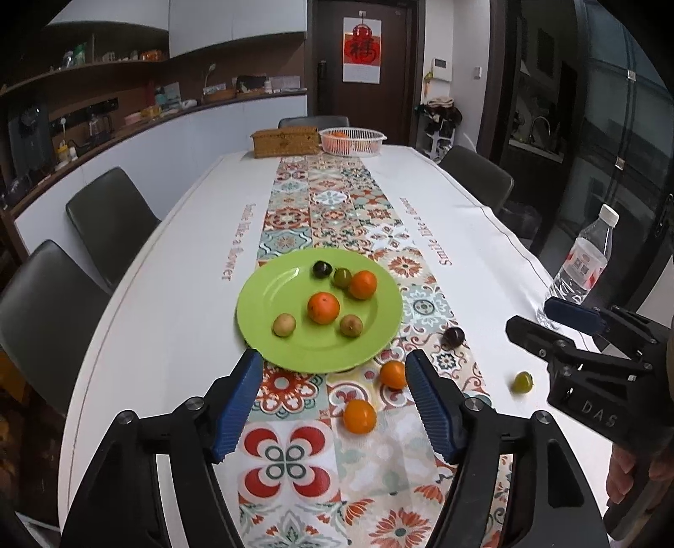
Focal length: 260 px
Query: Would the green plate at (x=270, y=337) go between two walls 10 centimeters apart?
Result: no
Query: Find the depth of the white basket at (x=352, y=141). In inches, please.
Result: 33.6 inches
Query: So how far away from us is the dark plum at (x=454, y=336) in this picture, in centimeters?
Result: 29.8 centimeters
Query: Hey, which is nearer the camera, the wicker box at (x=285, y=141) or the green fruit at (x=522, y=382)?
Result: the green fruit
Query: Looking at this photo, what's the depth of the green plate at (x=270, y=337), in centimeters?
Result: 30.3 centimeters
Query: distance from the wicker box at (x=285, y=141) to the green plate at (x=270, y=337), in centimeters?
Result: 84.1 centimeters
